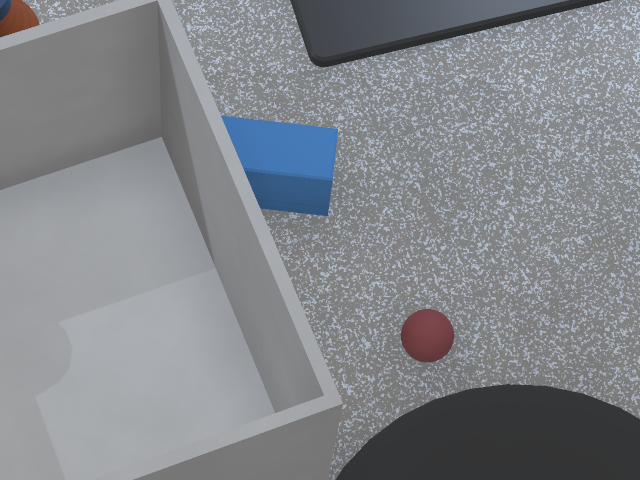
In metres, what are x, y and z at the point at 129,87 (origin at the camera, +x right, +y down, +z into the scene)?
(-0.111, -0.089, 1.239)

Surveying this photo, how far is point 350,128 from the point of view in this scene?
132.6 cm

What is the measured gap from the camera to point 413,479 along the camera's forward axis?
122.5 cm

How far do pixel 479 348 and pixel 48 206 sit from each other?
0.904 ft

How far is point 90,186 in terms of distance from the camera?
129.7cm

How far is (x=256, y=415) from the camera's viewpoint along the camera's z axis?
1.243 m

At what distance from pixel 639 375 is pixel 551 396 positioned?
62 millimetres

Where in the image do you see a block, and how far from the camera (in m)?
[286,163], 1.255 m

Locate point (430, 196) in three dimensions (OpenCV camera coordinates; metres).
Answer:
(0.068, -0.027, 1.310)

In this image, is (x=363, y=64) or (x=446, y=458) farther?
(x=363, y=64)

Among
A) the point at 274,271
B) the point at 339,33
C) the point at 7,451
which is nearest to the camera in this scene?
the point at 274,271

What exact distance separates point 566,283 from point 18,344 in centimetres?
33.3

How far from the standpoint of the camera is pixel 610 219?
4.299 feet

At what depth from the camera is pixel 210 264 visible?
50.41 inches

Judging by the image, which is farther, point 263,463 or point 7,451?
point 7,451

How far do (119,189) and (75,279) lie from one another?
6.5 centimetres

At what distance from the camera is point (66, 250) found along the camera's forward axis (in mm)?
1279

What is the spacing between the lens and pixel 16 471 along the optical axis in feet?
4.007
